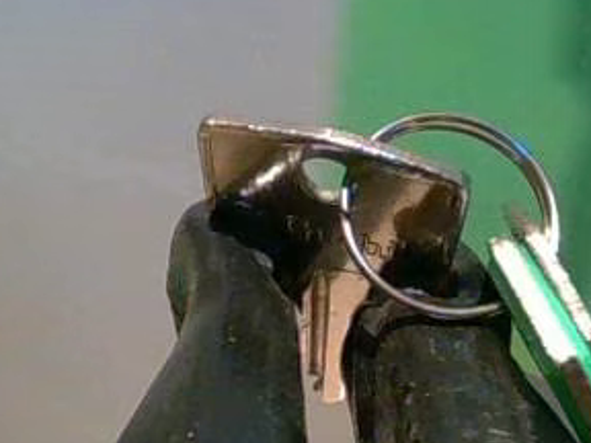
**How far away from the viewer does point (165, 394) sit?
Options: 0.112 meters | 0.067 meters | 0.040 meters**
0.067 meters

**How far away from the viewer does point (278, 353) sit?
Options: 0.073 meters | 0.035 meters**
0.073 meters

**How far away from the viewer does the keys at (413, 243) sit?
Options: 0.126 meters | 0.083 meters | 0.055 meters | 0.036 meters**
0.083 meters

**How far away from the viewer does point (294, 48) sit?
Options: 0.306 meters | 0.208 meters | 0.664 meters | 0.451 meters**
0.306 meters

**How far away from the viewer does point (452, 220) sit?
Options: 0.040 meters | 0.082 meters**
0.082 meters

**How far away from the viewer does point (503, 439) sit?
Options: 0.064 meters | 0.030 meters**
0.064 meters

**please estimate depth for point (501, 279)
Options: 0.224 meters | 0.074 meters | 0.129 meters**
0.074 meters

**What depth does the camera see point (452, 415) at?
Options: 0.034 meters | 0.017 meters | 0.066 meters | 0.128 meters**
0.066 meters

